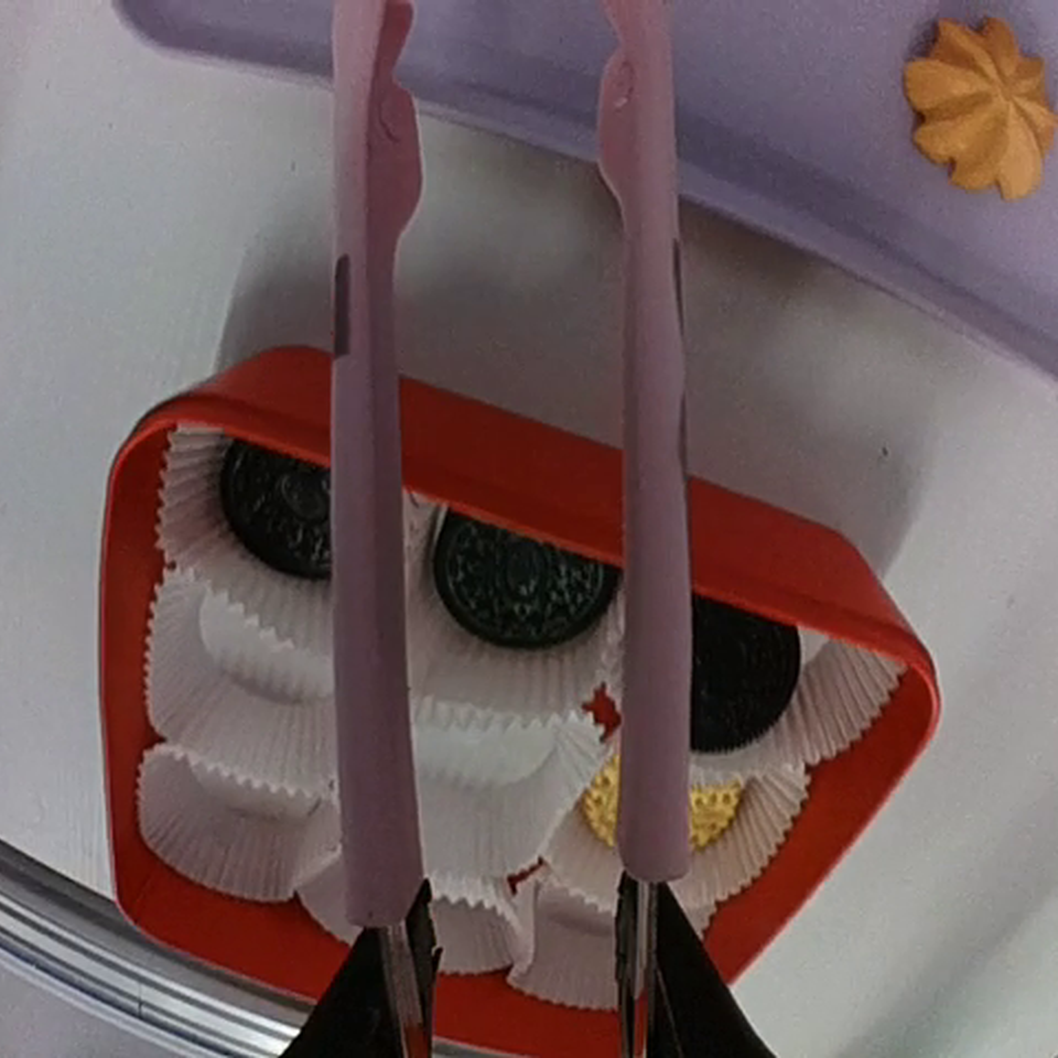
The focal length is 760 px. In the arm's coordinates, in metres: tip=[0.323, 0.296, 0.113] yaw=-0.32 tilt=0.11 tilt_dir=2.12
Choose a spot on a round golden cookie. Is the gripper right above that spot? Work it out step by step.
Round golden cookie: pixel (710, 803)
Where the gripper would land: (552, 588)
Error right in the image ≈ 0.047 m
Error up in the image ≈ -0.073 m
Image right, in the arm's axes = (cos(yaw), sin(yaw)) = (cos(-0.32), sin(-0.32)) = (0.949, -0.315)
Image up, in the arm's axes = (-sin(yaw), cos(yaw)) = (0.315, 0.949)
Move = error right × image right + error up × image up = 0.047 × (0.949, -0.315) + (-0.073) × (0.315, 0.949) = (0.022, -0.084) m
New position = tip + move = (0.323, 0.296) + (0.022, -0.084) = (0.345, 0.212) m
Length of the move = √(0.022² + (-0.084)²) = 0.087 m
Lined up (within 0.02 m)? 0.087 ≥ 0.02, so no
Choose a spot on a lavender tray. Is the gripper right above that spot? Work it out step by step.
Lavender tray: pixel (794, 115)
Where the gripper would land: (552, 588)
Error right in the image ≈ 0.055 m
Error up in the image ≈ 0.114 m
Image right, in the arm's axes = (cos(yaw), sin(yaw)) = (cos(-0.32), sin(-0.32)) = (0.949, -0.315)
Image up, in the arm's axes = (-sin(yaw), cos(yaw)) = (0.315, 0.949)
Move = error right × image right + error up × image up = 0.055 × (0.949, -0.315) + 0.114 × (0.315, 0.949) = (0.088, 0.091) m
New position = tip + move = (0.323, 0.296) + (0.088, 0.091) = (0.411, 0.387) m
Length of the move = √(0.088² + 0.091²) = 0.127 m
Lined up (within 0.02 m)? 0.127 ≥ 0.02, so no
